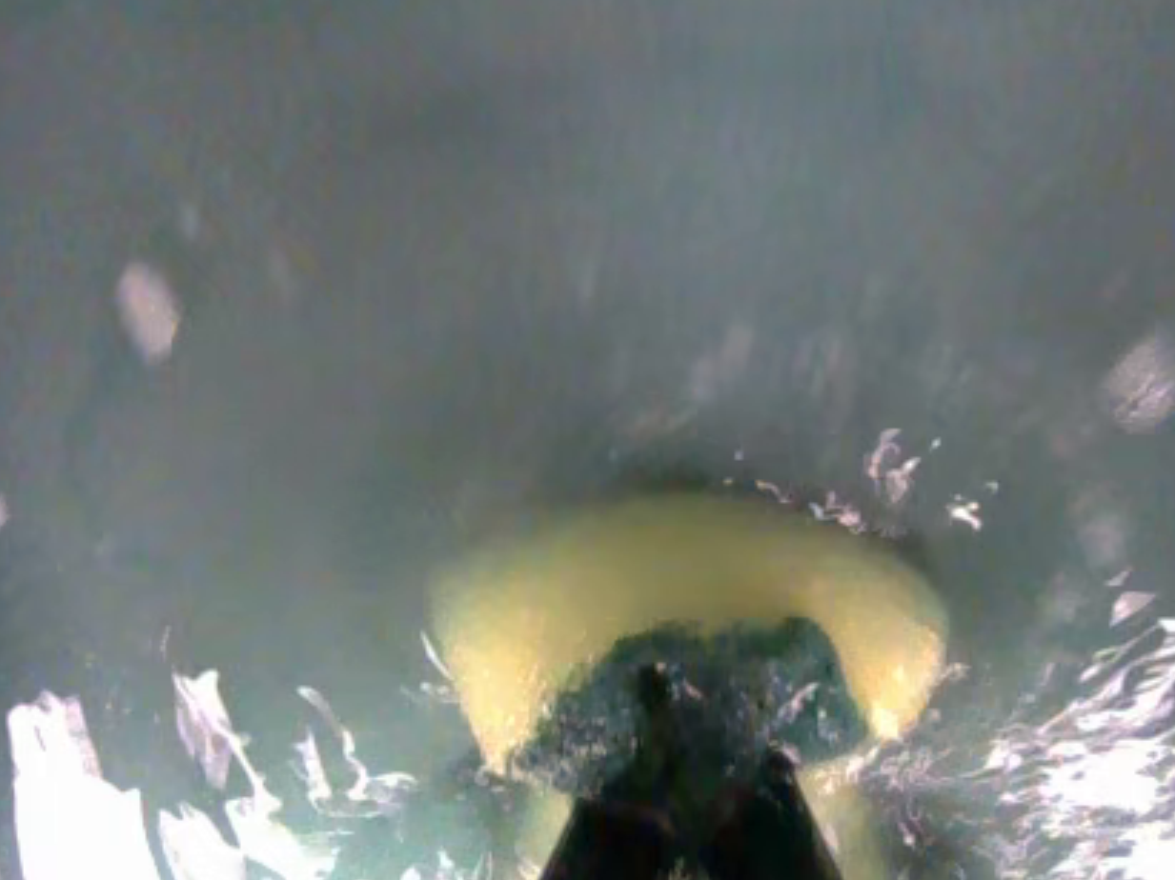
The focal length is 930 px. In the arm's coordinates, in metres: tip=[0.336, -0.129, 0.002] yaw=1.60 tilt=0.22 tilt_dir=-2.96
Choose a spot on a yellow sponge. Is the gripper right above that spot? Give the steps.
Yellow sponge: at (684, 604)
Where the gripper would land: (693, 752)
Gap right in the image ≈ 0.000 m
Gap up in the image ≈ 0.020 m
Image right, in the arm's axes = (cos(yaw), sin(yaw)) = (cos(1.60), sin(1.60)) = (-0.029, 1.000)
Image up, in the arm's axes = (-sin(yaw), cos(yaw)) = (-1.000, -0.029)
Move = gap right × image right + gap up × image up = 0.000 × (-0.029, 1.000) + 0.020 × (-1.000, -0.029) = (-0.020, -0.001) m
New position = tip + move = (0.336, -0.129) + (-0.020, -0.001) = (0.316, -0.130) m
Length of the move = √((-0.020)² + (-0.001)²) = 0.02002 m
Lined up (within 0.02 m)? 0.02002 ≥ 0.02, so no
